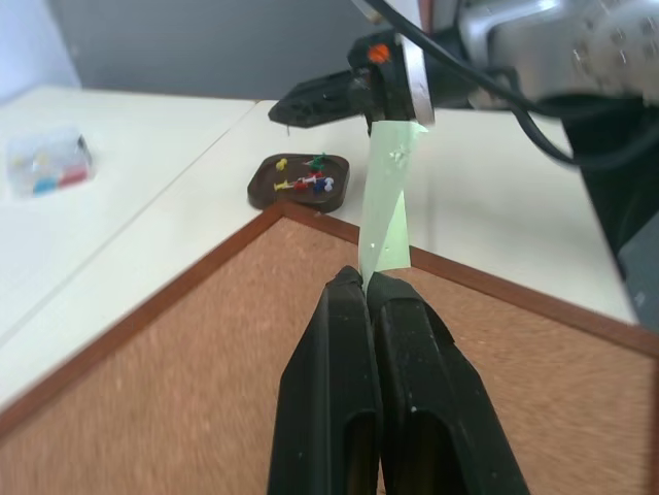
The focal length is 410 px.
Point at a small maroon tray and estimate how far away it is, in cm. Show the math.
Location: (268, 191)
Edges: (252, 180), (346, 184)
Apparent span = sqrt((346 - 252)^2 + (184 - 180)^2) = 94 px
Actual span: about 8.7 cm
Distance from the camera = focal length * actual span / apparent span = 410 * 8.7 / 94 = 37.9 cm
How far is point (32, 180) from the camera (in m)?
0.388
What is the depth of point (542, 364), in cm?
21.3
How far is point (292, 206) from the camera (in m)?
0.334
